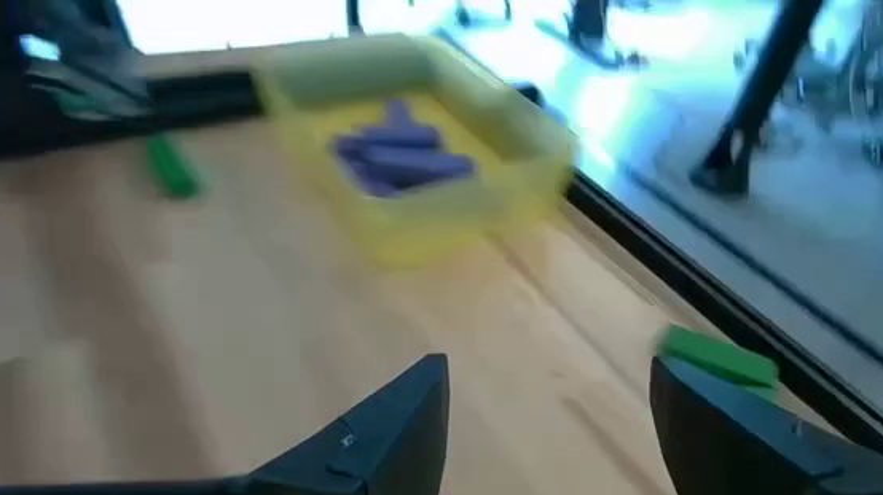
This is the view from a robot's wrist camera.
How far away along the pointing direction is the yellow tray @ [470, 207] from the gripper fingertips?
~278 mm.
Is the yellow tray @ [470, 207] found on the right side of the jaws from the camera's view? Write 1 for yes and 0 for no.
0
